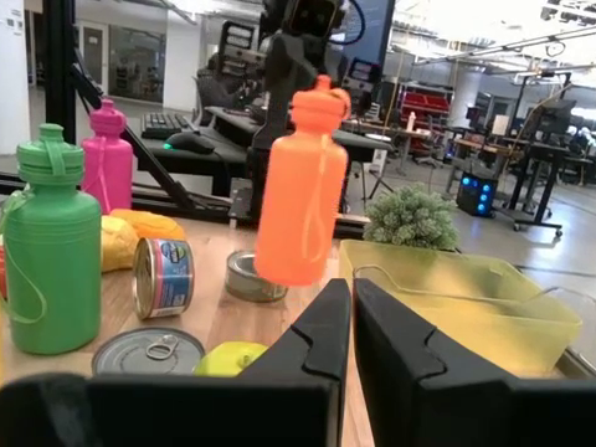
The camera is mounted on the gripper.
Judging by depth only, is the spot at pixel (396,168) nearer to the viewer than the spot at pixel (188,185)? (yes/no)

No.

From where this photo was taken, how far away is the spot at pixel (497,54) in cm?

516.1 centimetres.

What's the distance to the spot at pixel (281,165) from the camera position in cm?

36.9 centimetres.

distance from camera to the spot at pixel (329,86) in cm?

37.7 centimetres.

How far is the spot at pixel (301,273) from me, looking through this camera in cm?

38.6 centimetres.

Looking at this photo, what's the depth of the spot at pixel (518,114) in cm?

529.1 centimetres.

